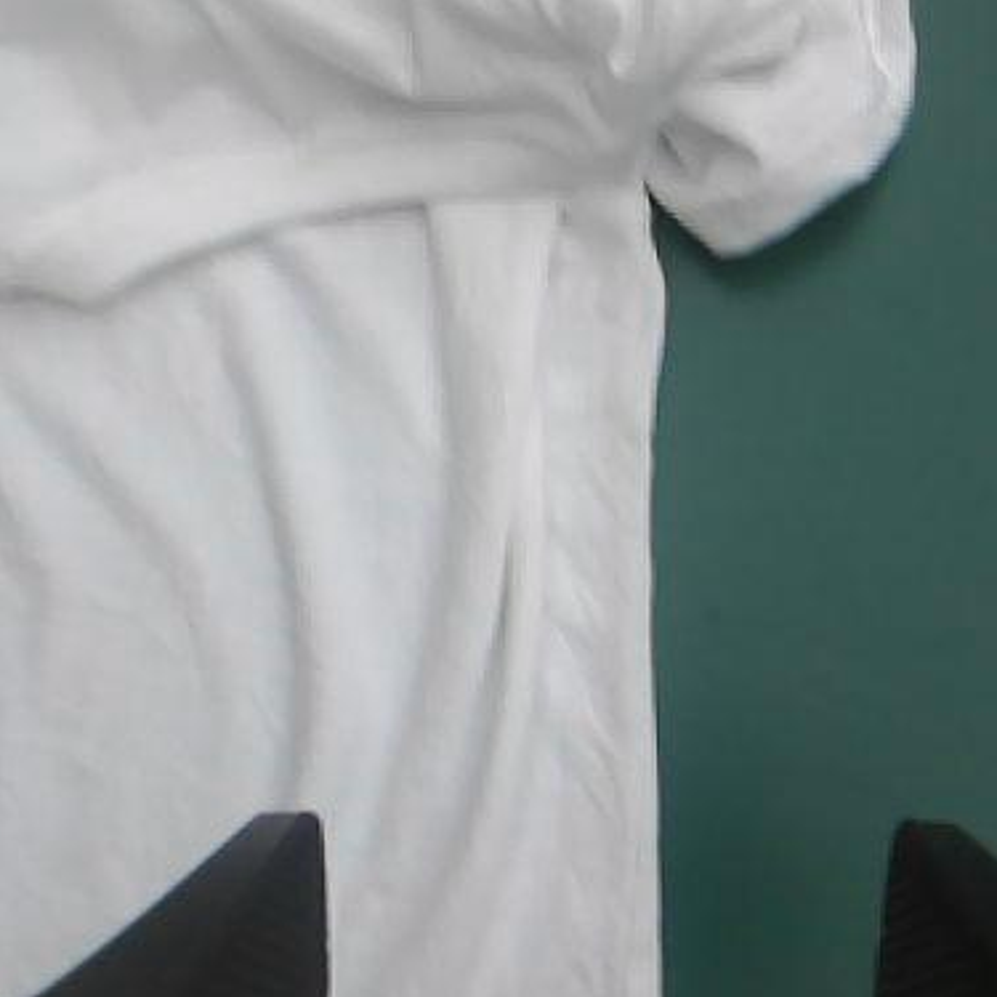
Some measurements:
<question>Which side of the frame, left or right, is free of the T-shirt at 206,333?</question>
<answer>right</answer>
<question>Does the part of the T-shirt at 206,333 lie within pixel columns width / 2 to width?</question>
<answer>no</answer>
